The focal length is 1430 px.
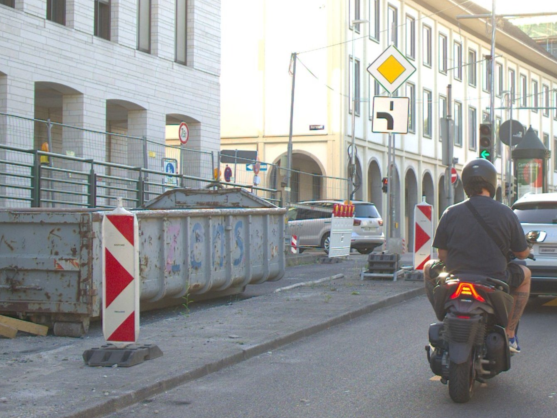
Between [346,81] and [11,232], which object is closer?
[11,232]

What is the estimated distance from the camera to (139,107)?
3746 centimetres

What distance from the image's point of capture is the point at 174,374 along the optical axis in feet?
36.0

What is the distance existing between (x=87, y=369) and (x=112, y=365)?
0.20 m

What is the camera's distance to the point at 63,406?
918 centimetres

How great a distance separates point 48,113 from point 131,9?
5.23 metres

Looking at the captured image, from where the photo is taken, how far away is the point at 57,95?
35508 millimetres

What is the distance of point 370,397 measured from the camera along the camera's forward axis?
33.6 ft

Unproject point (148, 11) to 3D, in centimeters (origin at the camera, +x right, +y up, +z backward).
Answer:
(-335, 504, -3666)

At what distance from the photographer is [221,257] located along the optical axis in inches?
705

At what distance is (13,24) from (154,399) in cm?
2146

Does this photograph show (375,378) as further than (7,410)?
Yes

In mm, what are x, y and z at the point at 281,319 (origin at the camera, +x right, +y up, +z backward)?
(35, -1183, -15392)

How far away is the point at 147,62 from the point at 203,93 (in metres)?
3.57

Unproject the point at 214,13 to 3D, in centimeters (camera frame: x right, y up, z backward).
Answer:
(-184, 553, -4064)

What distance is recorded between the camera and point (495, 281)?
393 inches

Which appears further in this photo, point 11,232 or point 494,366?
point 11,232

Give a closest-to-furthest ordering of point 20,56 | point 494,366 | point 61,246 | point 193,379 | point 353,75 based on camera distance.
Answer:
point 494,366, point 193,379, point 61,246, point 20,56, point 353,75

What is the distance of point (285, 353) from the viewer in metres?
12.8

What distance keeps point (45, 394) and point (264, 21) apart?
4560 centimetres

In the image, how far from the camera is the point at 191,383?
10.6 m

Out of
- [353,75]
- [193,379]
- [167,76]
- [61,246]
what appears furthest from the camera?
[353,75]

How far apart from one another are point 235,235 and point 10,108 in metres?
13.4
